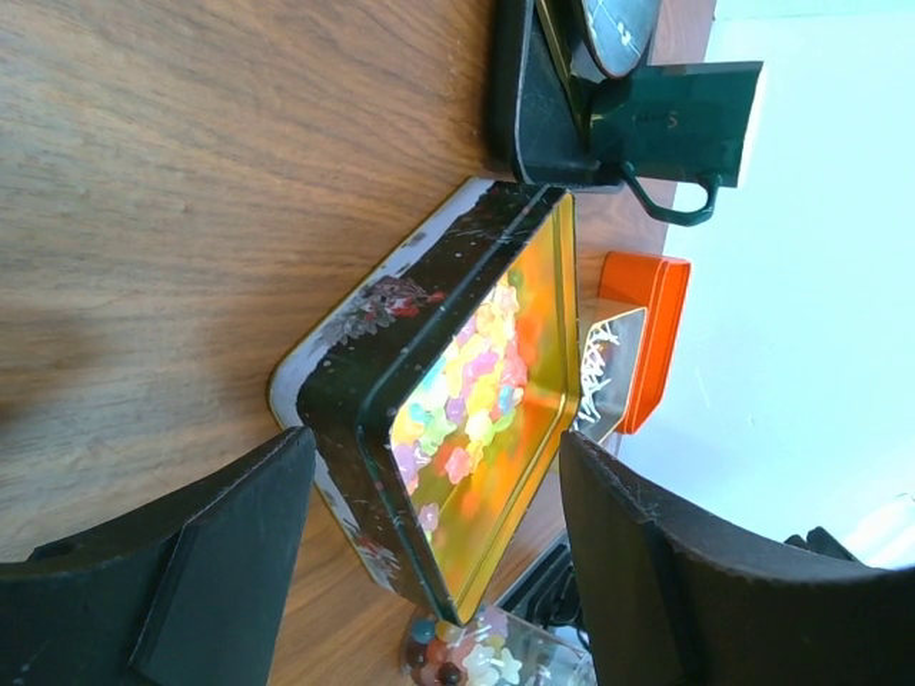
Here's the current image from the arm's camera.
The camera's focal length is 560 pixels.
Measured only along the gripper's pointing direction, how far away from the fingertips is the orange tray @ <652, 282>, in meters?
0.319 meters
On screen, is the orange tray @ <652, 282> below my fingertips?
no
